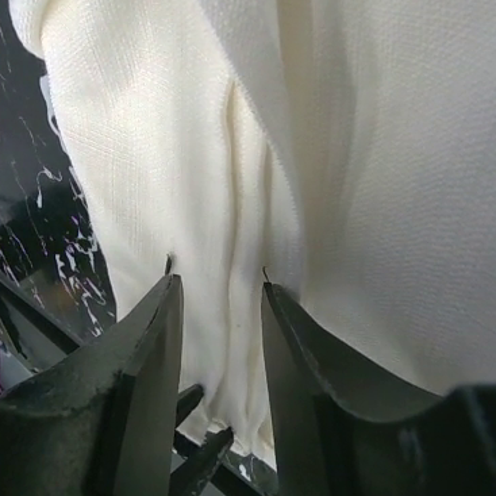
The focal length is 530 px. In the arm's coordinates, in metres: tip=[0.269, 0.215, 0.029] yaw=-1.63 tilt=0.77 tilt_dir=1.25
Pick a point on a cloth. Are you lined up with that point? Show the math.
Cloth: pixel (375, 97)
Where the gripper would land if it went straight down: (241, 271)
Error right in the image ≈ 0.028 m
Error up in the image ≈ 0.062 m
Image right, in the arm's axes = (cos(yaw), sin(yaw)) = (cos(-1.63), sin(-1.63)) = (-0.059, -0.998)
Image up, in the arm's axes = (-sin(yaw), cos(yaw)) = (0.998, -0.059)
Move = error right × image right + error up × image up = 0.028 × (-0.059, -0.998) + 0.062 × (0.998, -0.059) = (0.060, -0.032) m
Target = tip + move = (0.269, 0.215) + (0.060, -0.032) = (0.329, 0.183) m
Distance to move = √(0.060² + (-0.032)²) = 0.068 m
Lined up (within 0.02 m)? 0.068 ≥ 0.02, so no
